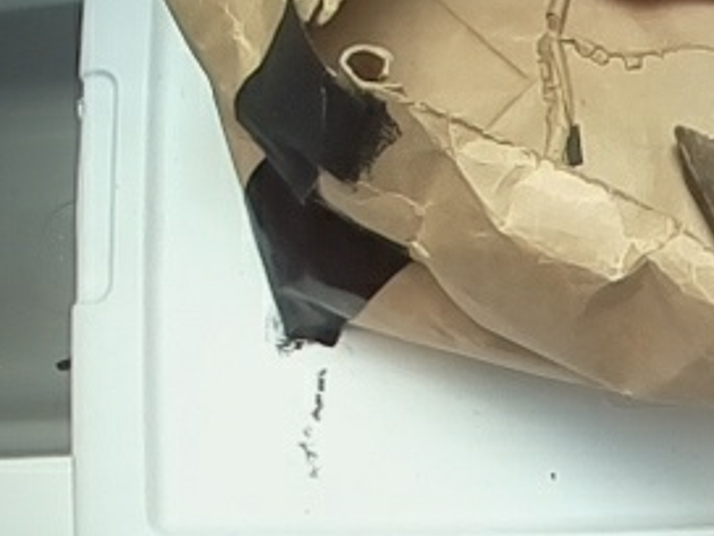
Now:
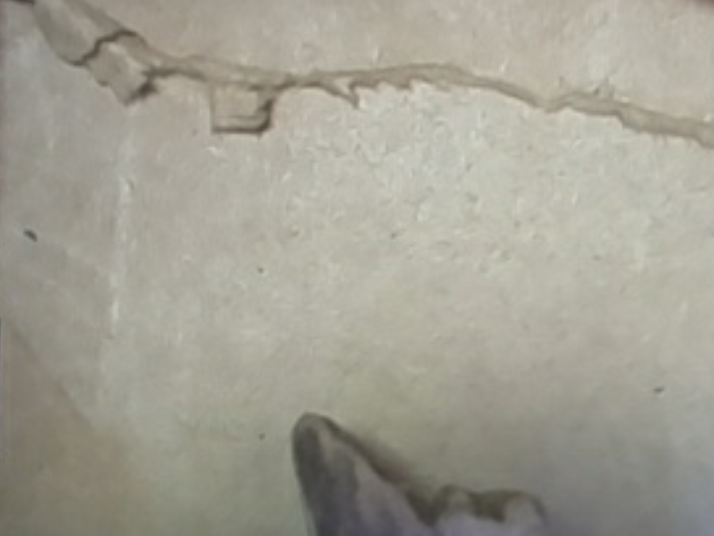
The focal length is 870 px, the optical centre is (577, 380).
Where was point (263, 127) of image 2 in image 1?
[640, 66]
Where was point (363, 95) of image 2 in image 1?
[664, 55]
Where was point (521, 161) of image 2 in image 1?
[710, 65]
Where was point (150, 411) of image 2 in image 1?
[623, 143]
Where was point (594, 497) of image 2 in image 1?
out of view
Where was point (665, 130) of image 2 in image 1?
out of view
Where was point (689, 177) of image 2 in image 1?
out of view
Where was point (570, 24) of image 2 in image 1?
out of view
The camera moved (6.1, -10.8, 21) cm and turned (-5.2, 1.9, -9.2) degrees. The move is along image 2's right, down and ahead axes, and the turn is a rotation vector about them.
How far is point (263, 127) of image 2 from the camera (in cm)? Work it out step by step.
In image 1: (640, 66)
Lens distortion: small
Without the rotation = (640, 66) rotated by (5.2, -1.9, 9.2) degrees = (671, -13)
Disparity in x = 671 - 263 = 408 px
Pixels from centre = 671 - 577 = 94 px
Depth = (focal length * move right - pixels from centre * move ahead) / disparity = (870 * 6.1 - 94 * 21) / 408 = (5307 - 1974) / 408 = 3333 / 408 = 8.2 cm
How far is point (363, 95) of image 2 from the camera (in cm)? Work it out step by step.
In image 1: (664, 55)
Lens distortion: small
Without the rotation = (664, 55) rotated by (5.2, -1.9, 9.2) degrees = (697, -20)
Disparity in x = 697 - 363 = 334 px
Pixels from centre = 697 - 577 = 120 px
Depth = (focal length * move right - pixels from centre * move ahead) / disparity = (870 * 6.1 - 120 * 21) / 334 = (5307 - 2520) / 334 = 2787 / 334 = 8.3 cm
